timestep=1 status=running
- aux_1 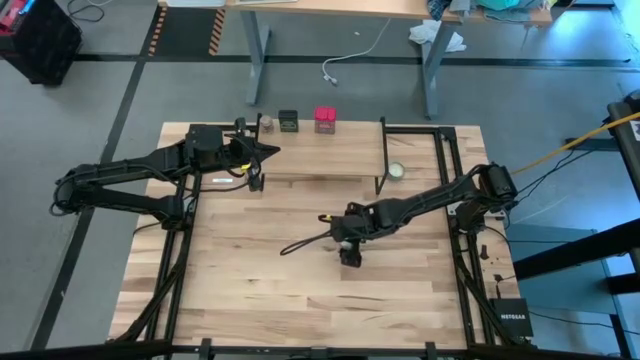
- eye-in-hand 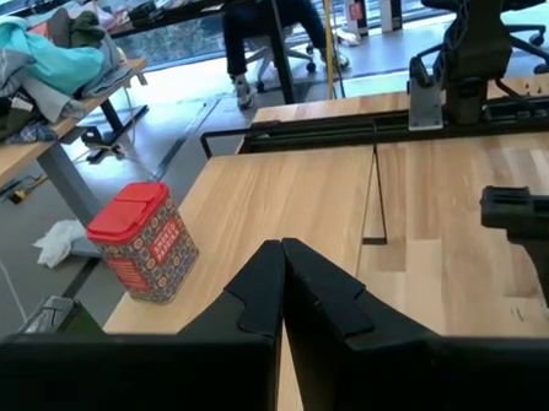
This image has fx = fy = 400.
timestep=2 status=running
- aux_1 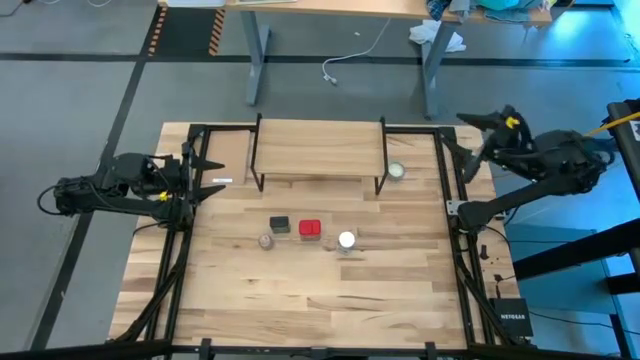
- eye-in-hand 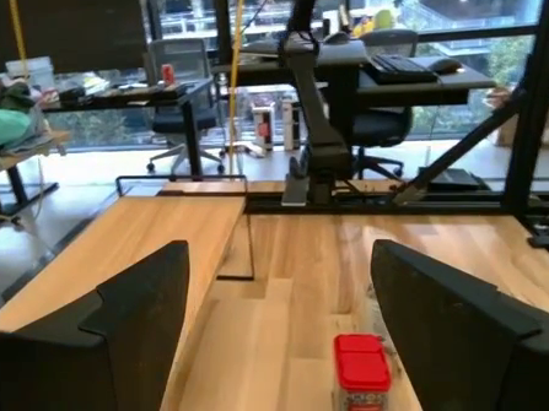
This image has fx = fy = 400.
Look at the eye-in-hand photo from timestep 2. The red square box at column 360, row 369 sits 31.1 cm from the gripper's fingertips.
